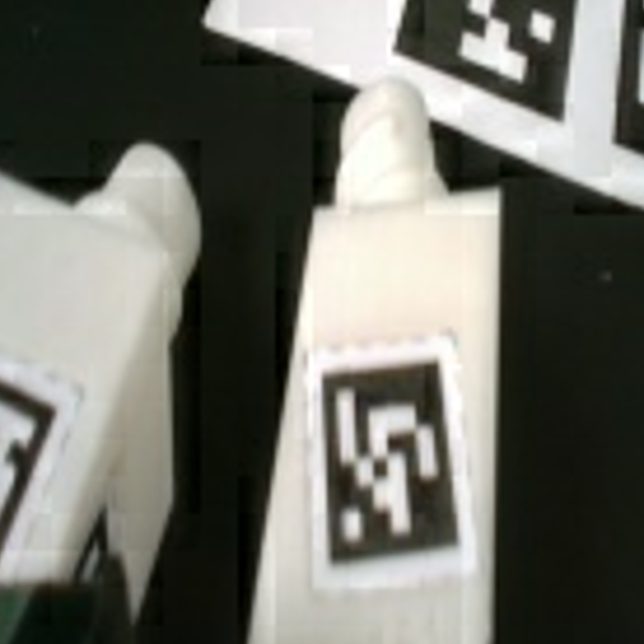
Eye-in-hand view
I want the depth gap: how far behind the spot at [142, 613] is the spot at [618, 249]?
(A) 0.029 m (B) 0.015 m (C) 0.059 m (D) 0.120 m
(A) 0.029 m
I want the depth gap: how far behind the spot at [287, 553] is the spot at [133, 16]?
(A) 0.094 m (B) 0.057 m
(A) 0.094 m
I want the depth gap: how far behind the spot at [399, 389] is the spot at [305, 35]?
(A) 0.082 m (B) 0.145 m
(A) 0.082 m
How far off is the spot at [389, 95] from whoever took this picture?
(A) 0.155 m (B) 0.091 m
(A) 0.155 m
